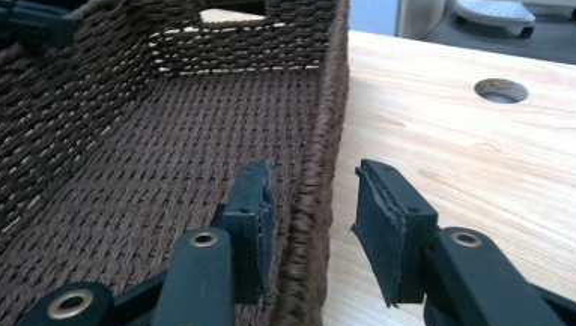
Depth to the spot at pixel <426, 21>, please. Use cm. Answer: about 169.3 cm
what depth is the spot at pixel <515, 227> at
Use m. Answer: about 0.224 m
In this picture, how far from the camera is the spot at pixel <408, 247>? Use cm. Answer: about 7.5 cm
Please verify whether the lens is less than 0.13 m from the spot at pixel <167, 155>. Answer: no
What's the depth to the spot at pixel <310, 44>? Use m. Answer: about 0.382 m
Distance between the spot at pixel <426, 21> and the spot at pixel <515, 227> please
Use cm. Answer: about 175.5 cm
